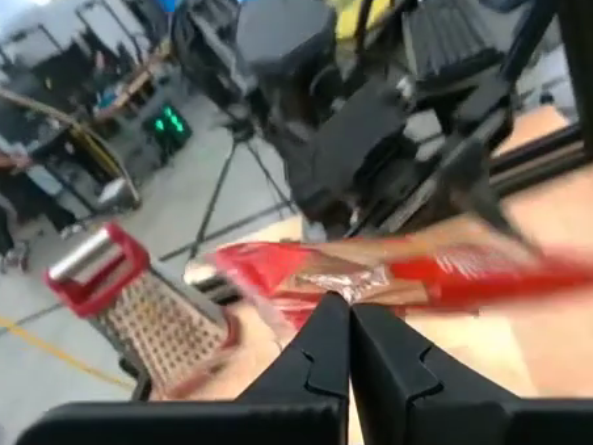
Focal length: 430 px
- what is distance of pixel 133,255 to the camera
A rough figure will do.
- about 550 millimetres
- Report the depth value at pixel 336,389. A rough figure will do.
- about 61 millimetres
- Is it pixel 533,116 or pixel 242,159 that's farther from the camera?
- pixel 242,159
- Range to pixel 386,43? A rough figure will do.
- about 961 millimetres
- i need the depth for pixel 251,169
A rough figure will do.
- about 3556 millimetres
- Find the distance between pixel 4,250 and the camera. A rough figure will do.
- about 4834 millimetres
